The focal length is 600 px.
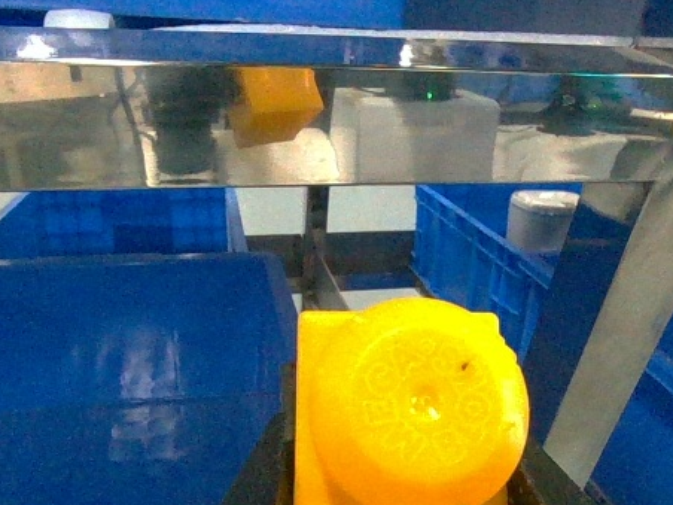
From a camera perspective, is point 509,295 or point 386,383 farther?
point 509,295

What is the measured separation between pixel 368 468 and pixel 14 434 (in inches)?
25.41

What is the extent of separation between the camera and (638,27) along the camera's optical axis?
0.224 metres

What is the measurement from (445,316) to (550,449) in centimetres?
25.7

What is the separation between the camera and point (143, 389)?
648 millimetres

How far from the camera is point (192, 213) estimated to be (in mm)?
1043

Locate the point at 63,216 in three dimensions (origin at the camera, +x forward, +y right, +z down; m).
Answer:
(1.015, -0.460, -0.059)

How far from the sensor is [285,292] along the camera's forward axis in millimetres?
558

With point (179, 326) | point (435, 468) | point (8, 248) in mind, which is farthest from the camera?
point (8, 248)

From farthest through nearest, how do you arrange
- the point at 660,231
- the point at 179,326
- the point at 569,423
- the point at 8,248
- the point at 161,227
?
the point at 161,227
the point at 8,248
the point at 179,326
the point at 569,423
the point at 660,231

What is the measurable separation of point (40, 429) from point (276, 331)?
0.291 meters

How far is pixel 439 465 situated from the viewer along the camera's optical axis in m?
0.066

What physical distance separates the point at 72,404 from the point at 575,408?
0.545 meters

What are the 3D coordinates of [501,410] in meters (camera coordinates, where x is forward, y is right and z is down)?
(0.069, 0.019, 0.019)

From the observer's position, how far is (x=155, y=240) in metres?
1.053

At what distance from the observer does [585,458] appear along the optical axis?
0.982ft

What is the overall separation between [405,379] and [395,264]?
3.591 ft

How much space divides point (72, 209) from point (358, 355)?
104.5 cm

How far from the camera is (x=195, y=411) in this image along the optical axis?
63.9 cm

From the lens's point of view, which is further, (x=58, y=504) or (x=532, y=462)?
(x=58, y=504)

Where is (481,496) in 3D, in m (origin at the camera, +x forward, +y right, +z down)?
(0.069, 0.017, 0.029)

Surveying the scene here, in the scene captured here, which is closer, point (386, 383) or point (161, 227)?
point (386, 383)

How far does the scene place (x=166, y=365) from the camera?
0.644 meters
